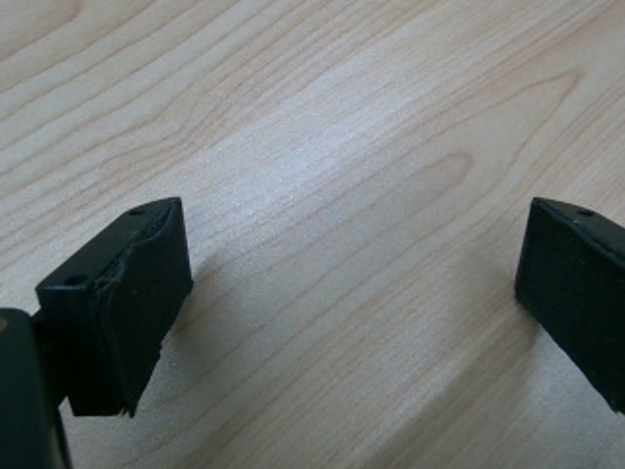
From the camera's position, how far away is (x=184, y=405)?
9.2 centimetres

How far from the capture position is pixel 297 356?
9.6 centimetres

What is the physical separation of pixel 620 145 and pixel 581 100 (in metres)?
0.018

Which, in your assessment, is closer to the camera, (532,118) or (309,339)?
(309,339)

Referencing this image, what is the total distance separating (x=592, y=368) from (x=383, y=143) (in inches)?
2.92

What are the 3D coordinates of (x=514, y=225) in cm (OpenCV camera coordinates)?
(5.2, -0.2, 10.8)

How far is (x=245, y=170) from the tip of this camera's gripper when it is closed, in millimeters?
37

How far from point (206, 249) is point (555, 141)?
10.1 cm

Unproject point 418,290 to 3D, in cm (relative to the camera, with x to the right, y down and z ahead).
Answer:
(2.6, 1.3, 10.1)

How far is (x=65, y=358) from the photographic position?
64 millimetres

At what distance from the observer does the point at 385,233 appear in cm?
10.7

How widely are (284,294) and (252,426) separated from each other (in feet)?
0.097

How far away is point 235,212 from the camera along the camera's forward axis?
0.363 ft

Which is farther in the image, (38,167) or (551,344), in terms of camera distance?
(38,167)

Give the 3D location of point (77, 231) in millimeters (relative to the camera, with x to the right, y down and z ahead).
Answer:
(-60, -1, 109)

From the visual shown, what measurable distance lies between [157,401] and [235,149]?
0.066 metres

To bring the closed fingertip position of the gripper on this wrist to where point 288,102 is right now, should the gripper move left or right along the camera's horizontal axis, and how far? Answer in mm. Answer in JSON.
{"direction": "left", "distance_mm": 20}

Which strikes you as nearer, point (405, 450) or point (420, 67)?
point (405, 450)

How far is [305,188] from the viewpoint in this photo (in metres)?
0.113

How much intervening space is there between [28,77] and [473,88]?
135 mm

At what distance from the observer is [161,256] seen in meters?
0.079

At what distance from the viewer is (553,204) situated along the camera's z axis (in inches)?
3.07

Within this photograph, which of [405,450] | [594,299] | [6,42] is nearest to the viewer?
[594,299]

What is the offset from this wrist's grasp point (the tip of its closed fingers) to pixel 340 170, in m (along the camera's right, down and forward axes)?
(-0.005, -0.019, 0.004)

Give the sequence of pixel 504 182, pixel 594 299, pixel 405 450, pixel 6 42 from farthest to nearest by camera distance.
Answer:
pixel 6 42 > pixel 504 182 > pixel 405 450 > pixel 594 299

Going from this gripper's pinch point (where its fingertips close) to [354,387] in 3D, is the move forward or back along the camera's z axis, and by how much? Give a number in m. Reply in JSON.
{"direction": "back", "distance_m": 0.018}

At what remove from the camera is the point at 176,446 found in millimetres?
89
